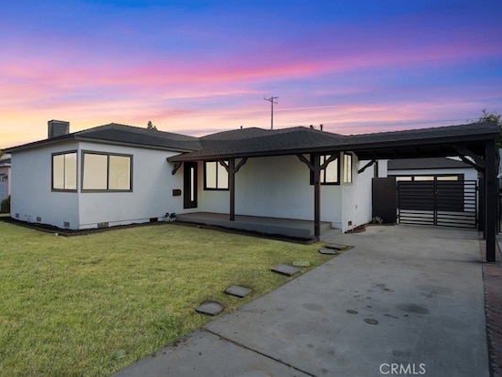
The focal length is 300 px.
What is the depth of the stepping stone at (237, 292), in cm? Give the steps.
Edges: (226, 288), (249, 294)
Physical span: about 33.1 cm
Span in the image = sqrt((249 - 226)^2 + (294 - 288)^2) = 24 px
Depth = focal length * physical span / span in the image = 300 * 33.1 / 24 = 413.8 cm
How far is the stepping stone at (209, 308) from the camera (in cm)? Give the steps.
Edges: (198, 306), (222, 311)
Physical span: about 29.9 cm
Span in the image = sqrt((222 - 198)^2 + (311 - 306)^2) = 25 px
Depth = focal length * physical span / span in the image = 300 * 29.9 / 25 = 358.8 cm
